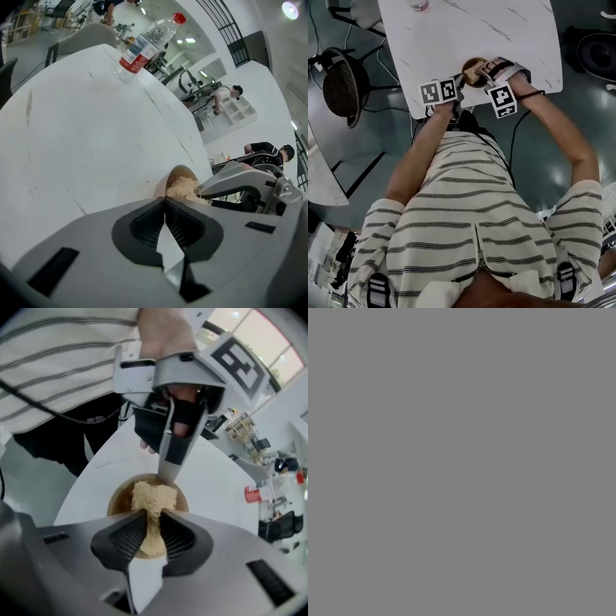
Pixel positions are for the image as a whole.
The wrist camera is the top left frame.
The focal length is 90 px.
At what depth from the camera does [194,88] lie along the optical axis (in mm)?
2119

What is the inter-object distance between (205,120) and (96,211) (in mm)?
2380

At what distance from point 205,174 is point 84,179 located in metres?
0.41

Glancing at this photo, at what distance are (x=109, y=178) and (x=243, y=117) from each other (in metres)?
2.70

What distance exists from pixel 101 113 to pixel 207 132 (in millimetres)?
2248

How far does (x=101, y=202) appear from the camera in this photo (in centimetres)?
9.6

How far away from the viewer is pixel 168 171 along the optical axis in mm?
198

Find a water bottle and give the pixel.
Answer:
[148,41]

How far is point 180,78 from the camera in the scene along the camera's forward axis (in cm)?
198.8

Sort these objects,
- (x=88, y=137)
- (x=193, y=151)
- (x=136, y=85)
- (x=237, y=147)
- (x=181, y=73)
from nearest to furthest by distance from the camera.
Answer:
(x=88, y=137) < (x=136, y=85) < (x=193, y=151) < (x=237, y=147) < (x=181, y=73)

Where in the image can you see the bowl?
[181,176]

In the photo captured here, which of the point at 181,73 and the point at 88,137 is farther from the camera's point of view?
the point at 181,73

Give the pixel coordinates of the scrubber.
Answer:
(182,189)

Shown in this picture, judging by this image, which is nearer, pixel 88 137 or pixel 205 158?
pixel 88 137

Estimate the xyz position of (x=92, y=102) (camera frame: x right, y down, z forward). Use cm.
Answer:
(-10.9, -8.9, 13.1)

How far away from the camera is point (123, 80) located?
204mm

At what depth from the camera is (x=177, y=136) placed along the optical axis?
301mm

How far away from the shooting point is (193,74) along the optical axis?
2.37m

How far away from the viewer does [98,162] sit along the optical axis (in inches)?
4.40

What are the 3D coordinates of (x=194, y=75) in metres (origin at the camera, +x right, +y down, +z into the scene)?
(1.332, -2.767, 2.380)
